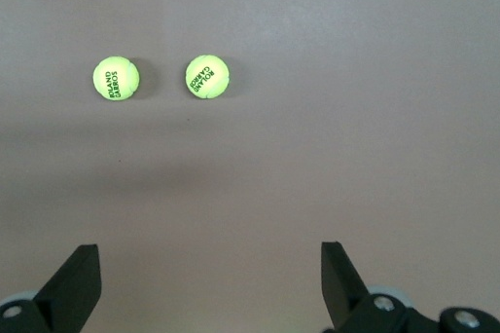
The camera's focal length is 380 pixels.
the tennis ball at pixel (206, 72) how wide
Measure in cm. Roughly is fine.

7 cm.

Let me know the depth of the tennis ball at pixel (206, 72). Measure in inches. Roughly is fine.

22 in.

